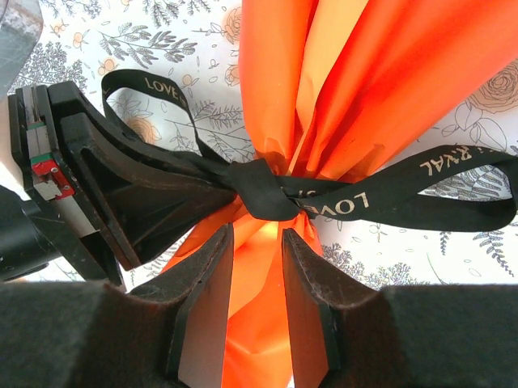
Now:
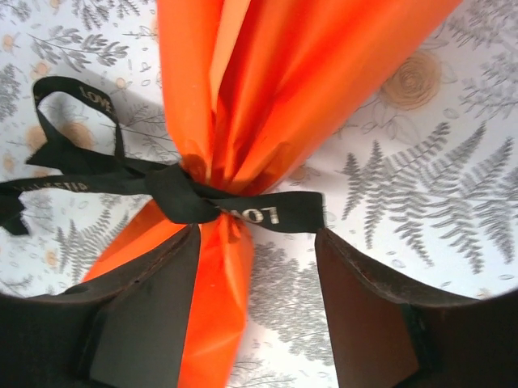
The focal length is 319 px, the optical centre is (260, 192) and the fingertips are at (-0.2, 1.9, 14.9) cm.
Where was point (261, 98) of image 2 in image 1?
[354, 97]
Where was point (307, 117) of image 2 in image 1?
[404, 119]
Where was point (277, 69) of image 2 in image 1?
[371, 69]
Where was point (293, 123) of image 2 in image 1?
[388, 124]
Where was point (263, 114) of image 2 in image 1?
[352, 114]
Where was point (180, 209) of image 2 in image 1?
[262, 205]
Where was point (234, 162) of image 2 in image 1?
[318, 161]
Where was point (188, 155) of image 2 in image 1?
[267, 153]
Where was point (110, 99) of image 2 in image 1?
[183, 94]
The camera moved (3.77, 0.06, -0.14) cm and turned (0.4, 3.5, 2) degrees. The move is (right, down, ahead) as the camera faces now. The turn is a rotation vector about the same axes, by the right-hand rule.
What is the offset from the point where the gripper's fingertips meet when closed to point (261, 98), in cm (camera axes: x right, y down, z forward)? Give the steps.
In image 1: (354, 97)
Lens distortion: small
Without the rotation = (354, 97) rotated by (-0.4, -3.5, -2) degrees = (330, 98)
Disparity in x = 330 − 261 = 69 px
Pixels from centre = 330 − 260 = 70 px
Depth = (focal length × move right − pixels from centre × move ahead) / disparity = (319 × 3.77 − 70 × (-0.14)) / 69 = (1202.63 − (-9.8)) / 69 = 1212.43 / 69 = 17.6 cm
Right of the camera = (x − centre x) × depth / focal length = (261 − 260) × 17.6 / 319 = 0.1 cm
Down from the camera = (y − centre y) × depth / focal length = (98 − 192) × 17.6 / 319 = -5.2 cm
Offset = (right, down, depth) − fingertips = (0.1, -5.2, 17.6) − (-0.2, 1.9, 14.9) = (0.3, -7.1, 2.7) cm
Between the fingers? no
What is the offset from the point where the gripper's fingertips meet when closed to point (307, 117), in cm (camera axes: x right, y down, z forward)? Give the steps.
In image 1: (404, 119)
Lens distortion: small
Without the rotation = (404, 119) rotated by (-0.4, -3.5, -2) degrees = (378, 119)
Disparity in x = 378 − 307 = 71 px
Pixels from centre = 378 − 260 = 118 px
Depth = (focal length × move right − pixels from centre × move ahead) / disparity = (319 × 3.77 − 118 × (-0.14)) / 71 = (1202.63 − (-16.52)) / 71 = 1219.15 / 71 = 17.2 cm
Right of the camera = (x − centre x) × depth / focal length = (307 − 260) × 17.2 / 319 = 2.5 cm
Down from the camera = (y − centre y) × depth / focal length = (117 − 192) × 17.2 / 319 = -4.0 cm
Offset = (right, down, depth) − fingertips = (2.5, -4.0, 17.2) − (-0.2, 1.9, 14.9) = (2.7, -5.9, 2.3) cm
Between the fingers? no
